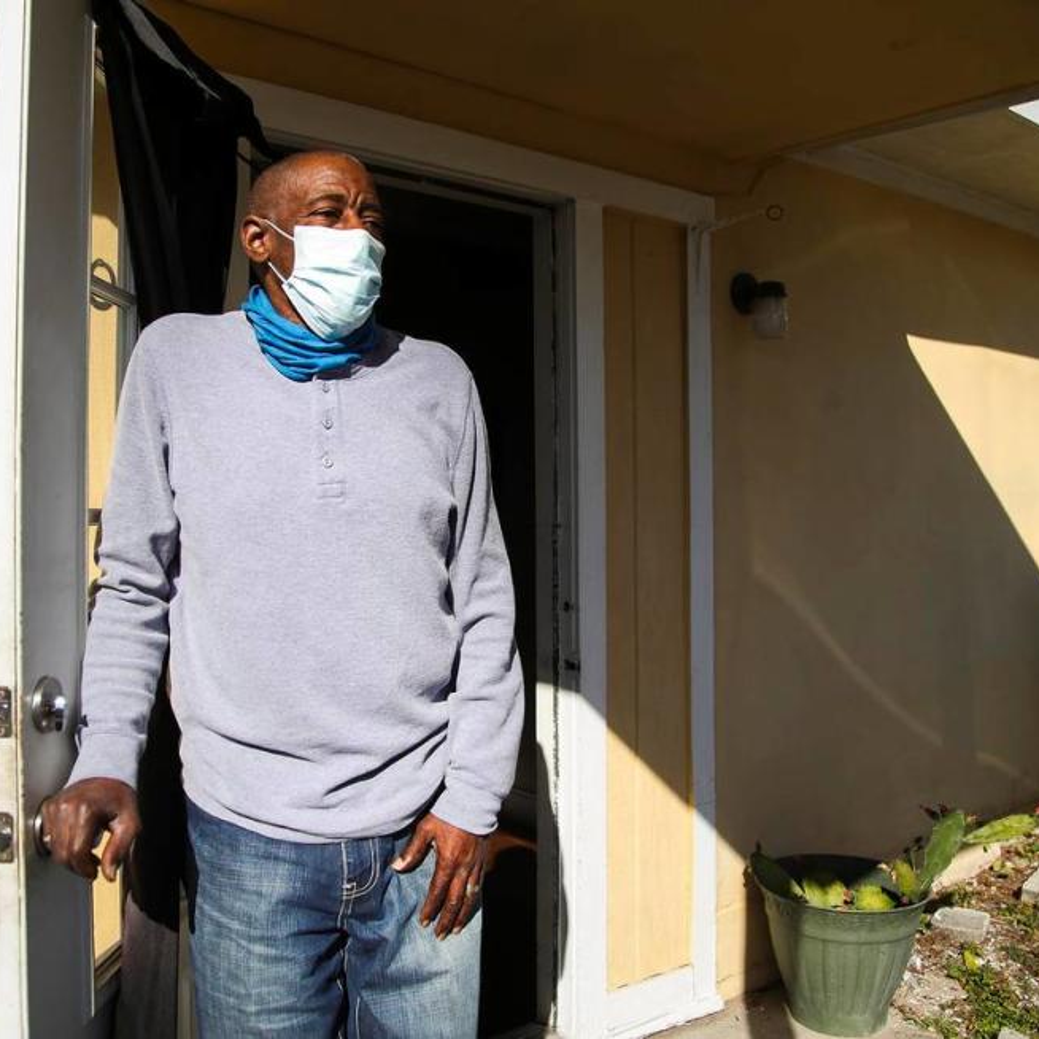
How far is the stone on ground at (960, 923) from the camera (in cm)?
424.2
